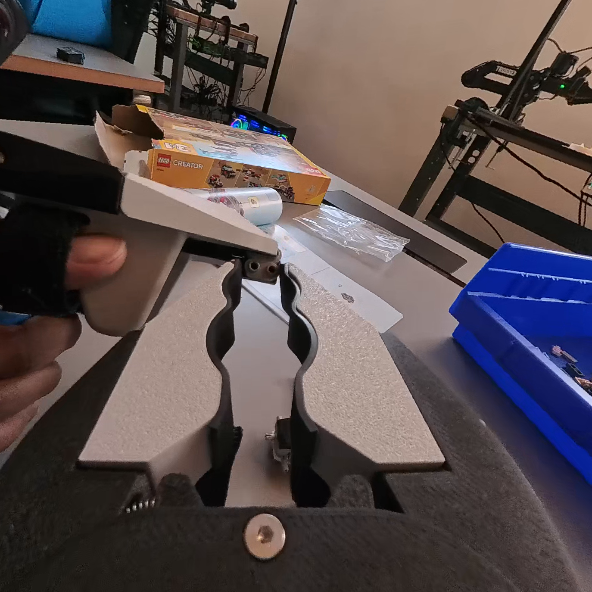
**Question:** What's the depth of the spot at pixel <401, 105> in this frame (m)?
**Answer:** 2.54

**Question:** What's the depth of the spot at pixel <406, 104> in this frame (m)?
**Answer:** 2.53

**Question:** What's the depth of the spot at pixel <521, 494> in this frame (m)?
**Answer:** 0.06

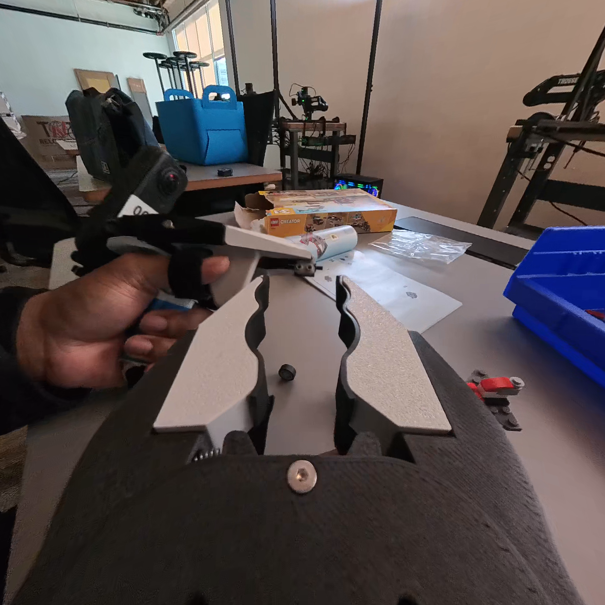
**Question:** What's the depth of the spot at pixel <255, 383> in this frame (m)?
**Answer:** 0.07

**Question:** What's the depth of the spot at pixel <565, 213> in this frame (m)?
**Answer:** 1.68

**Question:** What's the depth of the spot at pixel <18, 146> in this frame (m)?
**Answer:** 0.89

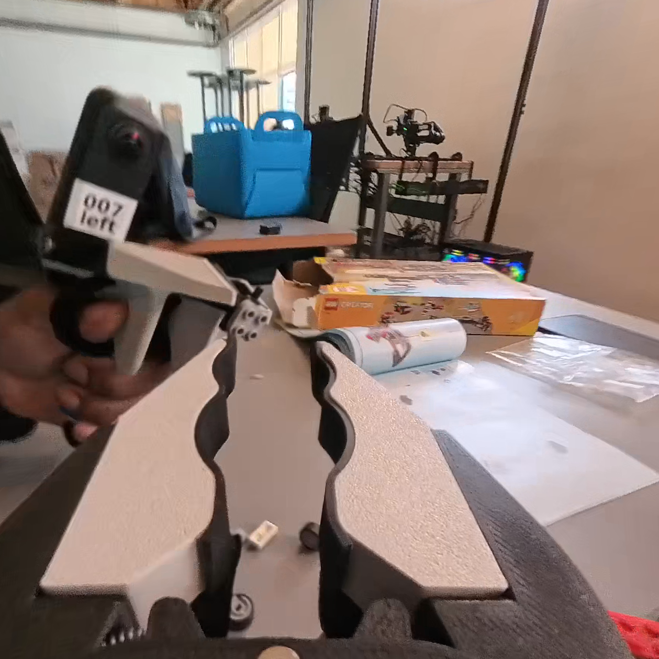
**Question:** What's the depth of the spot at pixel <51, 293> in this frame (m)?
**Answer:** 0.21

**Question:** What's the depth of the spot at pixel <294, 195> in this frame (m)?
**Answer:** 1.55

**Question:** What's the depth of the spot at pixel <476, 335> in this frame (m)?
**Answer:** 0.53

